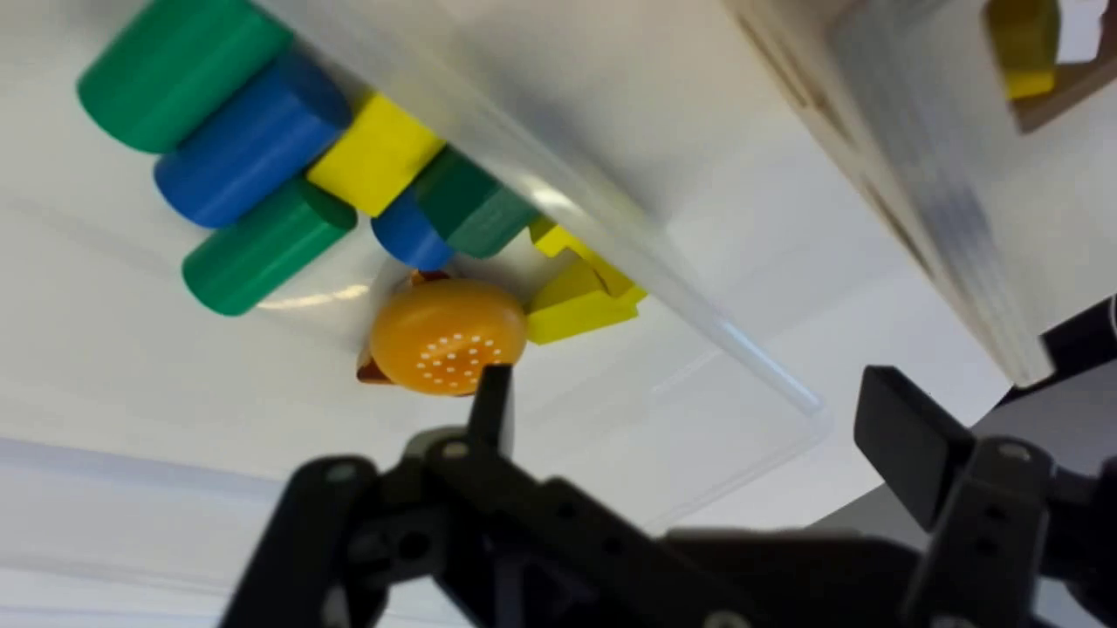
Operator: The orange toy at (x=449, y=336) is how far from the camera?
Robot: Around 26.0 centimeters
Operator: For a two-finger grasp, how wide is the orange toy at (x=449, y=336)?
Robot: Around 6.6 centimeters
